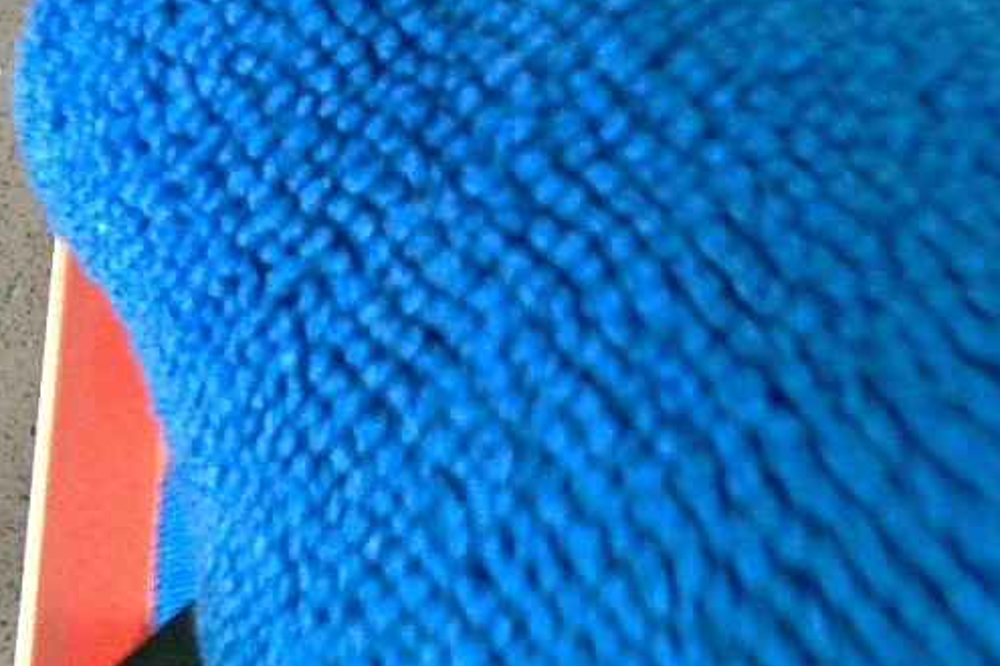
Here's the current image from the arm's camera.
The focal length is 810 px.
Prompt: I want to know the distance between the gripper fingertips and the towel at x=621, y=257. Answer in cm. Roughly is fine.
Response: 4

Prompt: How far must you still advance to be level with the pink bin at x=87, y=438 (cm)? Roughly is fine.
Response: 9

Prompt: need to line up on the pink bin at x=87, y=438, how much each way
Answer in cm. Roughly is fine. Count right and down as positive.
Response: -12, 9

